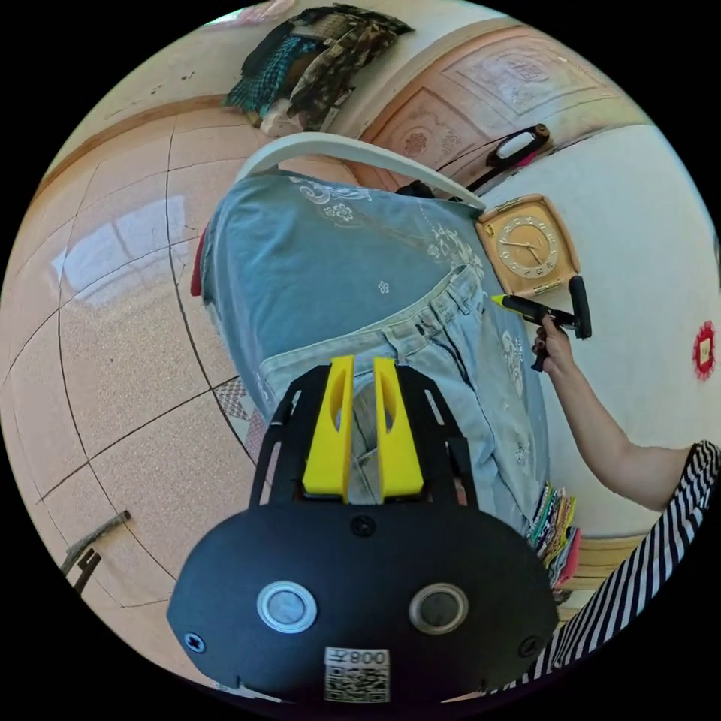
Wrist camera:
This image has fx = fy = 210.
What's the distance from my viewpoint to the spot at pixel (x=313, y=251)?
Close to 30.3 cm.
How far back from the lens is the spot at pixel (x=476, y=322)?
Depth: 56.0 cm.
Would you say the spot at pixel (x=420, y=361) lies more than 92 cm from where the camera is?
no
